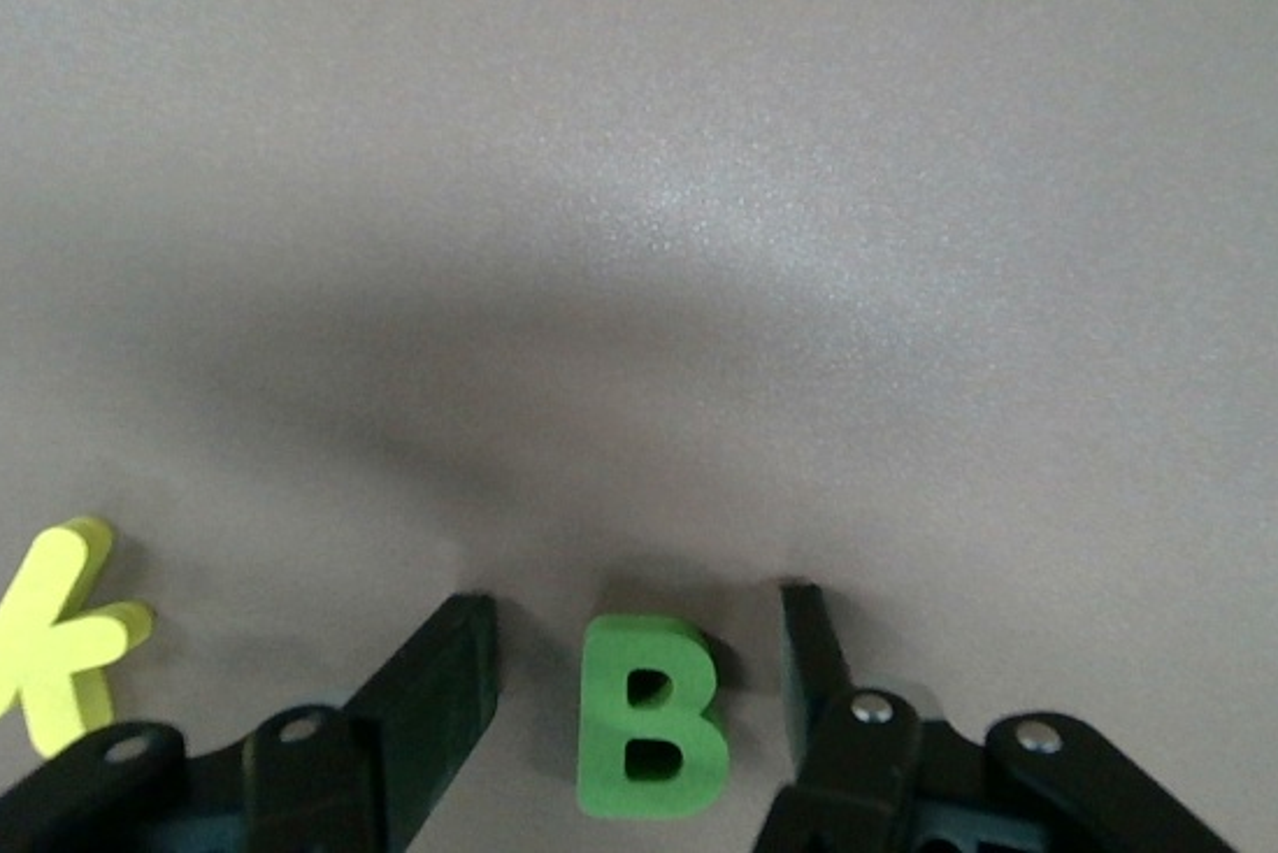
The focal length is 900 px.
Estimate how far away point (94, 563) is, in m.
0.144
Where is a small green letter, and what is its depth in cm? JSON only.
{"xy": [654, 754], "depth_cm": 14.9}
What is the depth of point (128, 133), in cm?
14.8
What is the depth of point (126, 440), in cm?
14.8
